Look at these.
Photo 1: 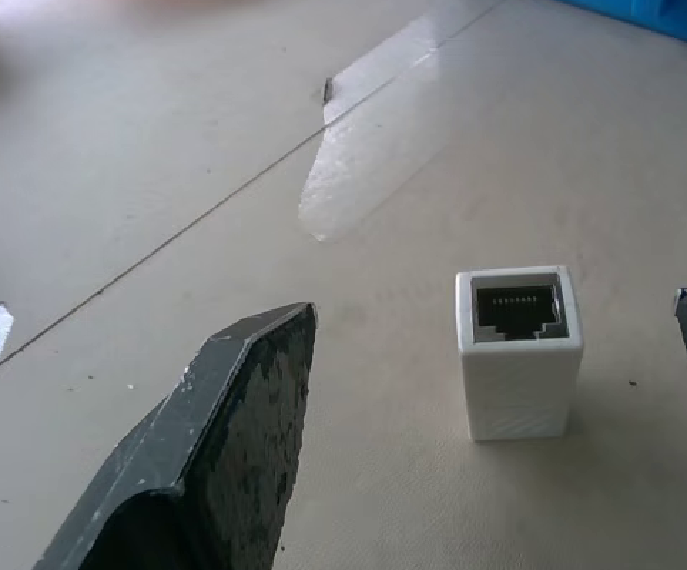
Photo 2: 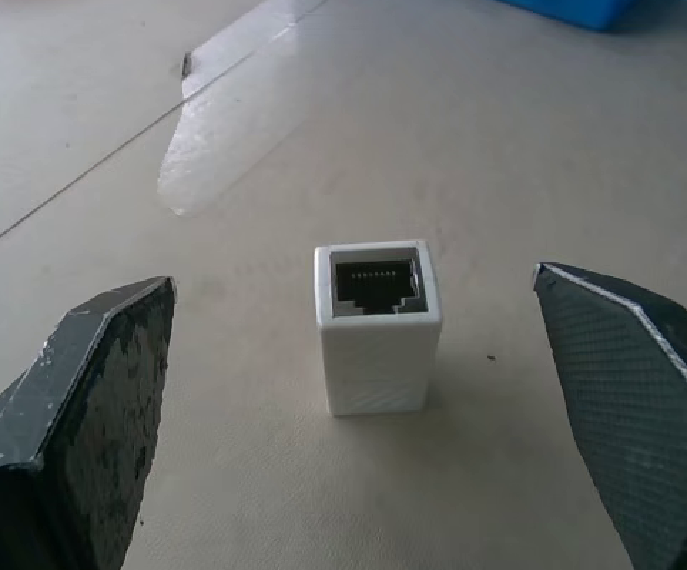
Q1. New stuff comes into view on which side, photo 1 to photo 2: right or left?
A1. Right

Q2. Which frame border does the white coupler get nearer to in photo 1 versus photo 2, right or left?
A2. Right

